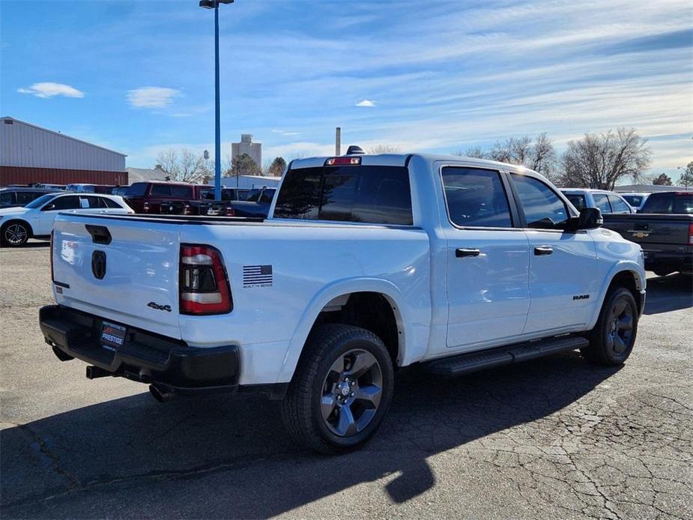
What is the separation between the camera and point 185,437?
4160 millimetres

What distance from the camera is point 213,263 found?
3.22 metres

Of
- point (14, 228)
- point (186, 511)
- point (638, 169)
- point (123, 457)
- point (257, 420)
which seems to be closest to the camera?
point (186, 511)

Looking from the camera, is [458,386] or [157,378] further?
[458,386]

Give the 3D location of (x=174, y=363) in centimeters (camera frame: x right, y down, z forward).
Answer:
(-92, 55, 319)

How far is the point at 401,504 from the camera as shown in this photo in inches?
131

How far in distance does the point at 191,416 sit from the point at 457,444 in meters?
2.00

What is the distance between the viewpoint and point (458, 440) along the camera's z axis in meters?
4.24

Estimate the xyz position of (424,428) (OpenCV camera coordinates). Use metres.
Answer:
(0.58, 1.26, 4.47)

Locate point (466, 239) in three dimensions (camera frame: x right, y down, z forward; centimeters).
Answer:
(91, -16, 452)

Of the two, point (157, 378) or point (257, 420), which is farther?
point (257, 420)

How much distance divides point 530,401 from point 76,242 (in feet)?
12.6

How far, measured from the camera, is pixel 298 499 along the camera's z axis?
11.0ft

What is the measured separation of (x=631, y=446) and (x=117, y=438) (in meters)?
3.58

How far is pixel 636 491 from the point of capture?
355 cm

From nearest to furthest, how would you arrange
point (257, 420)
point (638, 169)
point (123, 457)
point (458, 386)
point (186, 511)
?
point (186, 511)
point (123, 457)
point (257, 420)
point (458, 386)
point (638, 169)

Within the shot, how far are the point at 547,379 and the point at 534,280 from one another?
4.18ft

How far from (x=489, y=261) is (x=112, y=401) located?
3215 millimetres

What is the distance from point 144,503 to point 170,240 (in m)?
1.43

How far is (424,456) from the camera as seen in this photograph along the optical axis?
396 centimetres

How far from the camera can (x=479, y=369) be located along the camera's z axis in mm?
4594

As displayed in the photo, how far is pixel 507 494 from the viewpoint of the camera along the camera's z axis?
348cm
